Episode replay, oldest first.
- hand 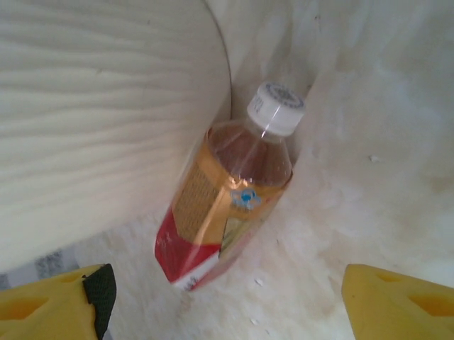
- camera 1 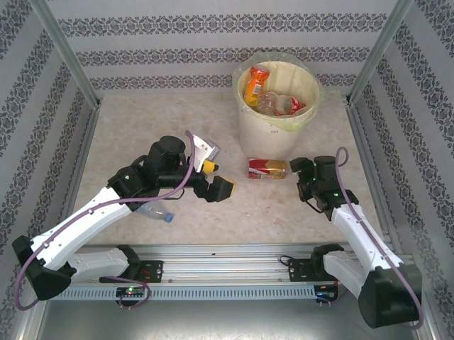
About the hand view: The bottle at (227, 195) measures 0.061 meters across.
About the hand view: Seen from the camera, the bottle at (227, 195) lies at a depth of 0.165 meters.
